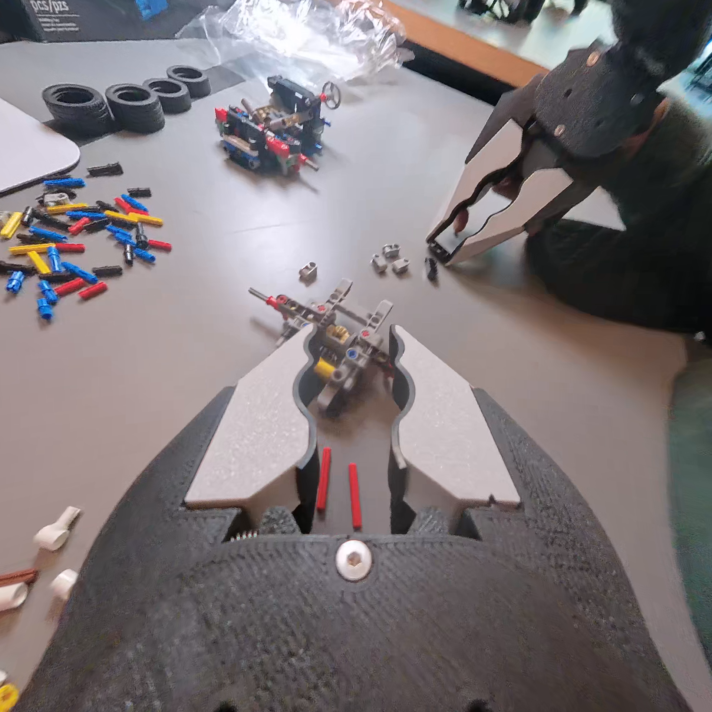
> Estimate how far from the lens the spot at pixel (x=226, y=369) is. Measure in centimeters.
18.6cm
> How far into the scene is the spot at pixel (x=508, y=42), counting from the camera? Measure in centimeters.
48.3cm
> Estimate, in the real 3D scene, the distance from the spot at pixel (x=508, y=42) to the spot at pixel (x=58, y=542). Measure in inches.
30.8in
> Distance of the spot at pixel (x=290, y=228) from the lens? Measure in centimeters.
26.2cm
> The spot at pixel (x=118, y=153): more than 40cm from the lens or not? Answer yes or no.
no
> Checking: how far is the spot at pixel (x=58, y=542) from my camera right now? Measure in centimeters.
12.7cm
